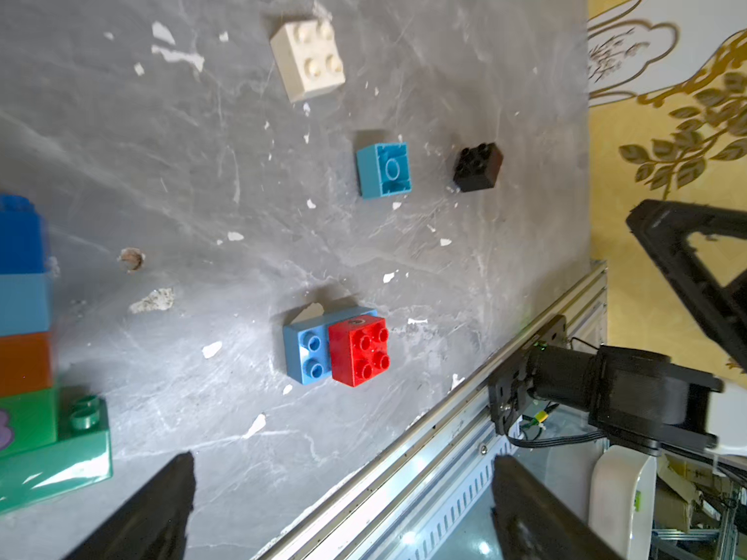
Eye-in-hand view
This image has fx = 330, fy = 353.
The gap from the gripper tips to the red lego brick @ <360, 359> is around 10 cm.
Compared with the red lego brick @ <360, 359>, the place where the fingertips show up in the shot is lower.
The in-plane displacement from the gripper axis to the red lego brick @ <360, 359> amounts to 1 cm right and 4 cm down.
